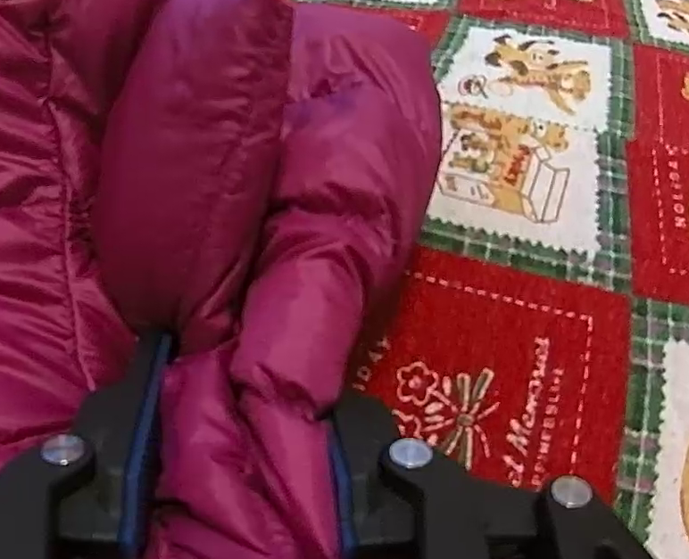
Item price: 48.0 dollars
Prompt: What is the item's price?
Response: The item's price is 48.0 dollars.

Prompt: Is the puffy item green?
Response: No, the puffy item is magenta.

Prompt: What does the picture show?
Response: A black gripper with blue-lined fingers is holding a shiny magenta puffy item over a red, green and white patchwork-patterned cloth with cartoon animals.

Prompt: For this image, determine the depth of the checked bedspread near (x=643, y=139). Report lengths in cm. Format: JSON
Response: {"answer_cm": 19.1}

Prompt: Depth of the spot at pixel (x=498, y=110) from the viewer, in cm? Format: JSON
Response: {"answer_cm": 20.6}

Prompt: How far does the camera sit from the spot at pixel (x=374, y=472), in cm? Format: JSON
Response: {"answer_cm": 8.2}

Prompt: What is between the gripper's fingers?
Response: Part of the puffy magenta fabric item is between the gripper's fingers.

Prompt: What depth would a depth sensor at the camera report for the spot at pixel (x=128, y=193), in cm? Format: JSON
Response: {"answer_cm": 11.9}

